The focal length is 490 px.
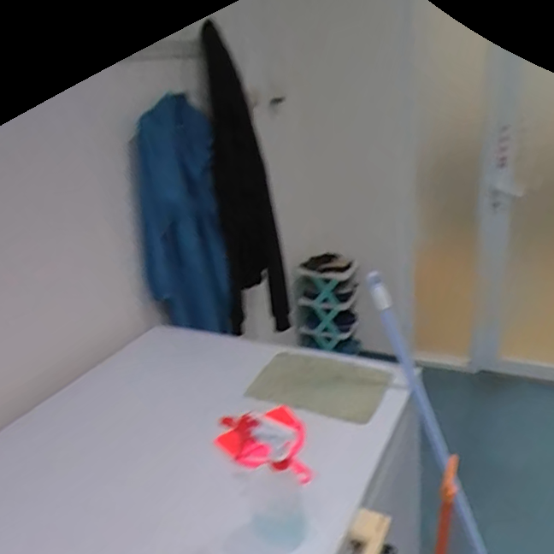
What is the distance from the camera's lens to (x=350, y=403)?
1.062m

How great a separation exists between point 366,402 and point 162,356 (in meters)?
0.621

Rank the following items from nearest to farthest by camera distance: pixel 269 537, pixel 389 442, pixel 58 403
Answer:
pixel 269 537, pixel 389 442, pixel 58 403

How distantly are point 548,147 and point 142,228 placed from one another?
1719 mm

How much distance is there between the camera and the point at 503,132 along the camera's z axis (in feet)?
6.659

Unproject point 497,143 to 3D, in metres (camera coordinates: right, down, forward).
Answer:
(0.927, -0.563, 2.074)

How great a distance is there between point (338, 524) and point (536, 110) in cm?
189.6

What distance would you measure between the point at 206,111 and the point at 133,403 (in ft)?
3.275

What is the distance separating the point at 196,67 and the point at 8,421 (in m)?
1.223

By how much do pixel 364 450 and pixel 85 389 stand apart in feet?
2.343

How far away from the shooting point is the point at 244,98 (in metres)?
1.752

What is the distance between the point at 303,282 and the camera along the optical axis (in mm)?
2393

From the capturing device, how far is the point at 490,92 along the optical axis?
6.769ft

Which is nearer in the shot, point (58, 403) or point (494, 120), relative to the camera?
point (58, 403)

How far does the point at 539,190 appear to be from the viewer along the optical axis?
2.157 meters

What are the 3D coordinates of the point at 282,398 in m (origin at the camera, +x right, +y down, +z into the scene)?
(0.012, 0.268, 1.084)

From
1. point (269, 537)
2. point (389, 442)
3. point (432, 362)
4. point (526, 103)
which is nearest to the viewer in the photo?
point (269, 537)

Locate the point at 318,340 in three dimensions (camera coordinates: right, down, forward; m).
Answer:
(0.203, 0.312, 2.417)

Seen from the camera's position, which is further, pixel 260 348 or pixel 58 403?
pixel 260 348

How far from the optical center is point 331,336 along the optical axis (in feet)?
7.959

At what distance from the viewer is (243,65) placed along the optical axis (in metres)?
1.712

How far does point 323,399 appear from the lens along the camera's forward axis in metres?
1.075
